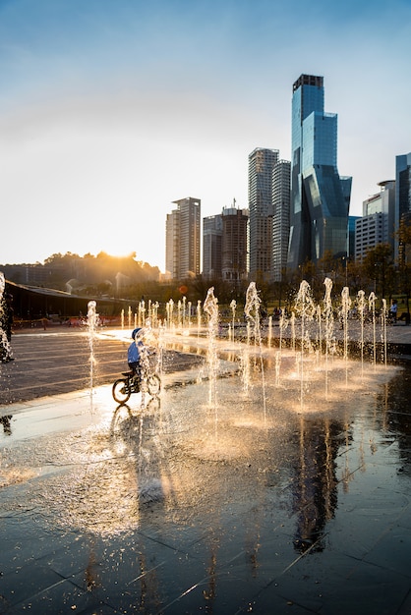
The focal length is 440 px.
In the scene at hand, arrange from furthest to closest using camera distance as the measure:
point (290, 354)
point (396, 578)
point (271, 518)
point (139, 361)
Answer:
point (290, 354), point (139, 361), point (271, 518), point (396, 578)

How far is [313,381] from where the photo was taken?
35.6ft

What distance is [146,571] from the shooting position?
3.20 metres

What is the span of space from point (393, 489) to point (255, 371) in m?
8.01

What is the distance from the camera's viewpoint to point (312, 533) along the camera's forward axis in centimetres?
371

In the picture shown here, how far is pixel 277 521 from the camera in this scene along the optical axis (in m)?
3.92

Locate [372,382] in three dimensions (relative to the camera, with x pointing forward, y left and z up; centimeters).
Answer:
(1076, -408, -184)

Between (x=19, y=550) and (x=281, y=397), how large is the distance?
6349mm

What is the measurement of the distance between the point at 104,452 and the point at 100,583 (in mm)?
2672

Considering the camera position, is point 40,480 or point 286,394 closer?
point 40,480

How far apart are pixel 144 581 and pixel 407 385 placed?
8.99 metres

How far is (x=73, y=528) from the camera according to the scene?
3.81 m

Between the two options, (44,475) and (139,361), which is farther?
(139,361)

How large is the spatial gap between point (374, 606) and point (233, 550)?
42.3 inches

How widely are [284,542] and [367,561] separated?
63cm

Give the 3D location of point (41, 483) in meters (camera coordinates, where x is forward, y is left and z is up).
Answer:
(4.72, 1.76, -1.89)

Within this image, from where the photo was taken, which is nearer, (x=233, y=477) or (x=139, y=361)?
(x=233, y=477)

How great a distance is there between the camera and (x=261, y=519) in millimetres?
3943

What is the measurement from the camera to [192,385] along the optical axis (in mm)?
10398

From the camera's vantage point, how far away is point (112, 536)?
12.0 ft

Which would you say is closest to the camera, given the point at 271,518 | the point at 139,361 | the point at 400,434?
the point at 271,518

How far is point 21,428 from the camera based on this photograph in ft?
22.3

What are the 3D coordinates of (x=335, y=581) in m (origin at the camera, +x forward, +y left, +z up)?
(3.09, -0.91, -1.92)
